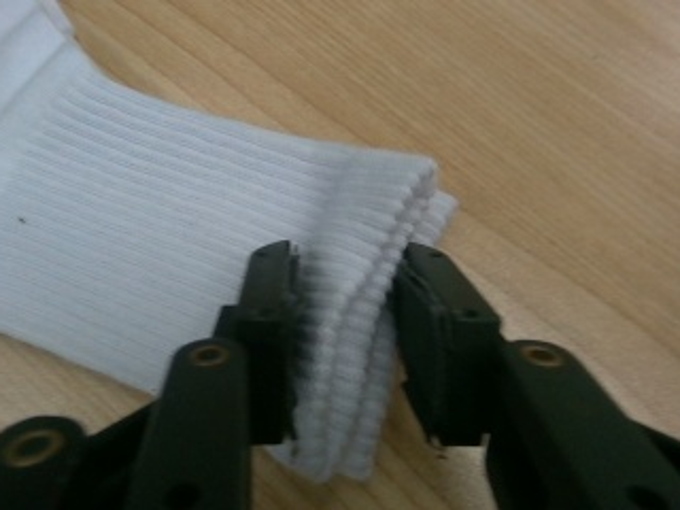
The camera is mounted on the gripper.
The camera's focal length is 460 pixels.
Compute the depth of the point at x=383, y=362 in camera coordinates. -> Looks like 9.2cm.
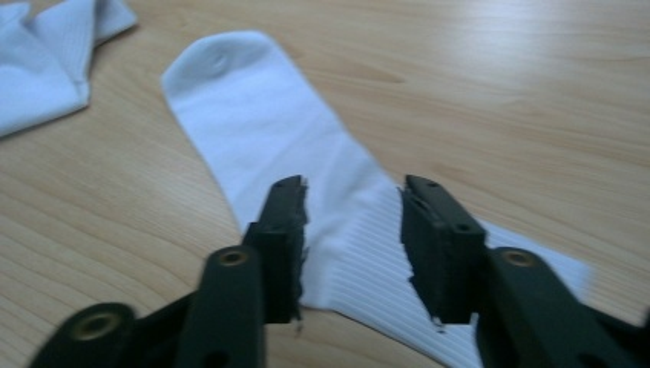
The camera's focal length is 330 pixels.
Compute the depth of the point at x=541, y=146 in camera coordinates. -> Looks like 18.9cm.
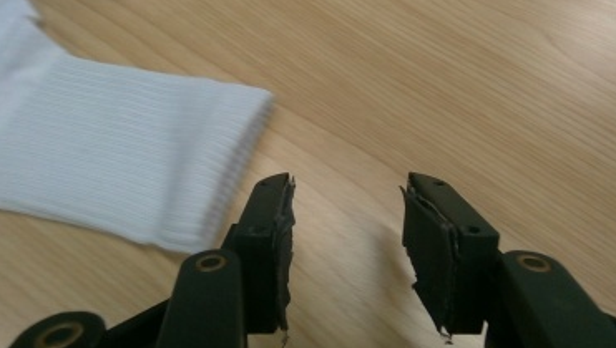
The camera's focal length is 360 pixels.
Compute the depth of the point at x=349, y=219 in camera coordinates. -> Looks like 13.1cm.
